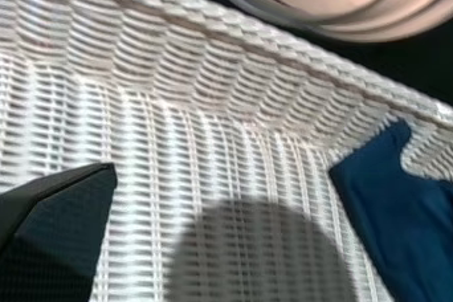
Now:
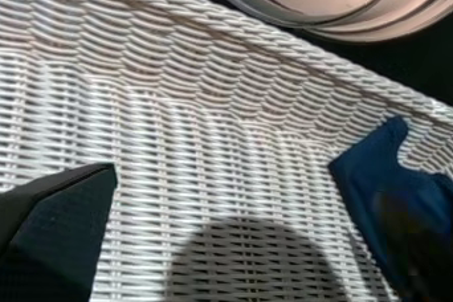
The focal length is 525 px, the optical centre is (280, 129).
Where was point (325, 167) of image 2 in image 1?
[325, 172]
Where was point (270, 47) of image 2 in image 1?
[269, 47]
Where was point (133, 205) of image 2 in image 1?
[122, 213]
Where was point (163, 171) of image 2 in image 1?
[155, 177]
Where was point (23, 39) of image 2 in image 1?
[7, 38]
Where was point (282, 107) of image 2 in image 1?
[281, 110]
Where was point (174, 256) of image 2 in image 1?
[165, 266]
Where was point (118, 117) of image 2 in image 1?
[108, 120]
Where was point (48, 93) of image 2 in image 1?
[34, 95]
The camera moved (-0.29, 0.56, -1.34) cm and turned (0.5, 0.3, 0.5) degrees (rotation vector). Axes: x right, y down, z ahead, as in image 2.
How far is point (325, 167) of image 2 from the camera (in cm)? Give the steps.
Same point in image 1: (325, 172)
Lens distortion: small
With the camera's turn undone = (325, 172) rotated by (-0.5, -0.3, -0.5) degrees = (323, 176)
Shift in y = 176 − 167 = 9 px, too small to triangulate
Estimated depth ≈ 38.1 cm
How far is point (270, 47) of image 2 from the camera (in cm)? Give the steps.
Same point in image 1: (269, 47)
Lens distortion: small
With the camera's turn undone = (269, 47) rotated by (-0.5, -0.3, -0.5) degrees = (266, 52)
Shift in y = 52 − 47 = 5 px, too small to triangulate
Estimated depth ≈ 32.3 cm
